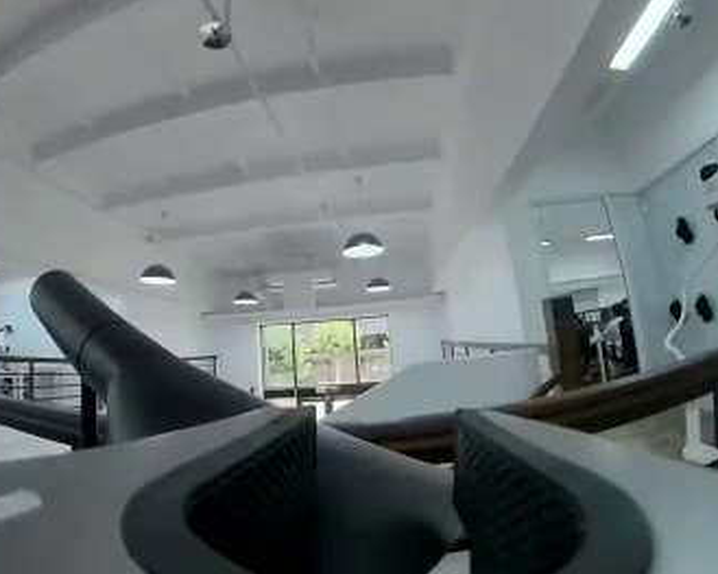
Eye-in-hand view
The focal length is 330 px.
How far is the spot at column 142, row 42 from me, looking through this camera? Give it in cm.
Maybe 236.5 centimetres.
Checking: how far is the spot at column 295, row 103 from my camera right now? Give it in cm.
That's 351.6 centimetres.
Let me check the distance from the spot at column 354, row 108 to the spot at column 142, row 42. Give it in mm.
2455 millimetres
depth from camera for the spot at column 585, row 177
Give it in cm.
The camera is 315.0 centimetres from the spot at column 585, row 177.
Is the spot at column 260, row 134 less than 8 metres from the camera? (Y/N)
Y
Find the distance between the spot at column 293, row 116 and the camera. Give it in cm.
It's 373.4 centimetres away.
